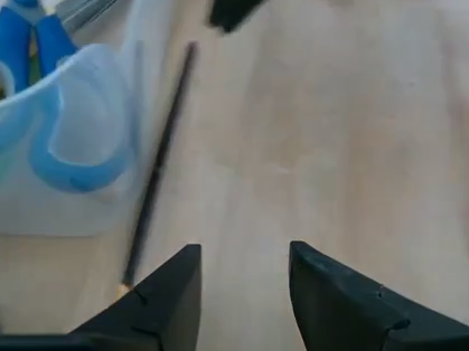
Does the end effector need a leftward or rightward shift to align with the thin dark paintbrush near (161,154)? left
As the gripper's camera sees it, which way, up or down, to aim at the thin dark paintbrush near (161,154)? up
